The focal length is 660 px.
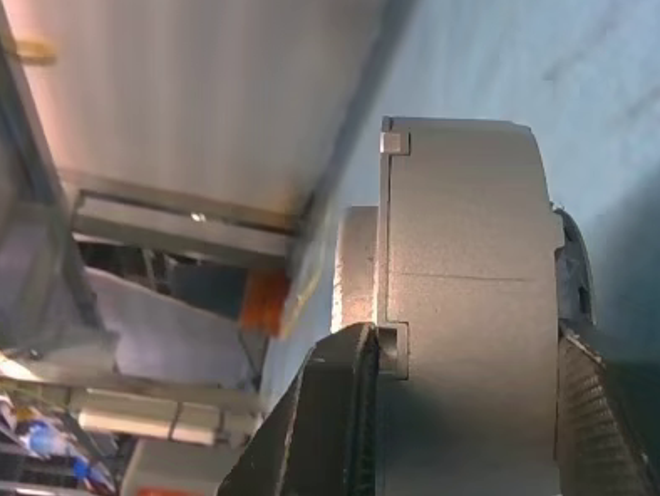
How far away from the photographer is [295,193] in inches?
39.21

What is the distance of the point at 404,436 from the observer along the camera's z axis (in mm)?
89

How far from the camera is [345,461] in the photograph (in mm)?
68

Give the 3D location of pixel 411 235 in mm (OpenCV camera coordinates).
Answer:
(12, -2, 96)

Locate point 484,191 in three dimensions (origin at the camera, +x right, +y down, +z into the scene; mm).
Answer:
(24, -9, 100)

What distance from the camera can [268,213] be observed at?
1049 millimetres

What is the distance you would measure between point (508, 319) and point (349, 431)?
0.03 metres

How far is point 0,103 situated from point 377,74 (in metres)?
0.49

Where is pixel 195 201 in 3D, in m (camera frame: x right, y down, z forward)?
(-0.210, -0.072, 1.056)

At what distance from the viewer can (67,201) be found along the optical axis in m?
1.07

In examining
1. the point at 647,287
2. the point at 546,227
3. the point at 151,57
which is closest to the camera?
the point at 546,227

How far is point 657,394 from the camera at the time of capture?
0.232ft

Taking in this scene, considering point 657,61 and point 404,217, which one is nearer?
point 404,217

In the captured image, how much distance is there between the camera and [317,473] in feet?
0.22

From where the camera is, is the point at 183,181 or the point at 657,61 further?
the point at 183,181

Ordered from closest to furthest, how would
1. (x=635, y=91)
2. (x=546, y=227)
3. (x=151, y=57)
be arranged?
(x=546, y=227) < (x=635, y=91) < (x=151, y=57)

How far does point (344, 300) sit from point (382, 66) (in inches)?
22.47

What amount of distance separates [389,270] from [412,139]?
27 mm

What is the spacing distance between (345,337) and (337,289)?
0.89 inches

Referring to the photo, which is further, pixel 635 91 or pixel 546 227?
pixel 635 91

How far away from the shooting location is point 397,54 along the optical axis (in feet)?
1.90

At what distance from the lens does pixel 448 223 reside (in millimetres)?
96

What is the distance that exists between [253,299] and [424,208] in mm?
1027
